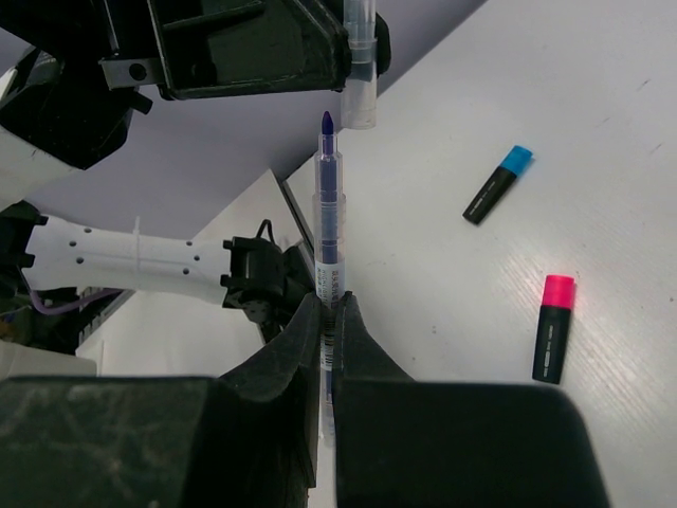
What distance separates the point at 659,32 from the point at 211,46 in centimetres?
54.7

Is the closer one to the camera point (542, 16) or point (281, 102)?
point (542, 16)

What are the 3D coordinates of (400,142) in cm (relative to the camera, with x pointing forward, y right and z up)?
(62.2, 7.9, 16.3)

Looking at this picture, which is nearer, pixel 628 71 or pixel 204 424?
pixel 204 424

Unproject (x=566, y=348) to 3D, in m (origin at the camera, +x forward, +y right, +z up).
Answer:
(0.393, 0.208, -0.093)

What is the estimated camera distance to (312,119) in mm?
730

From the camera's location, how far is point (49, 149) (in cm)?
26.2

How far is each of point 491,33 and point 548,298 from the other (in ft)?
1.384

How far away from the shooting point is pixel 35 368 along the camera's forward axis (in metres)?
0.716

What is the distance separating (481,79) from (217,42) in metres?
0.527

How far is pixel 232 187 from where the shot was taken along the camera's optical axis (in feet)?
2.518

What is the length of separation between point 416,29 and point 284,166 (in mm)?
328

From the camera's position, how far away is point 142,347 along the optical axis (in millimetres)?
773

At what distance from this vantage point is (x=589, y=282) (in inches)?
15.95

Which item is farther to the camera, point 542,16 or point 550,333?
point 542,16

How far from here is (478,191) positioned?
20.25 inches

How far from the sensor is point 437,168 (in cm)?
56.4

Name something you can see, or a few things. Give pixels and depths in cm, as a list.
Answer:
- thin pen (328, 238): 12.7 cm
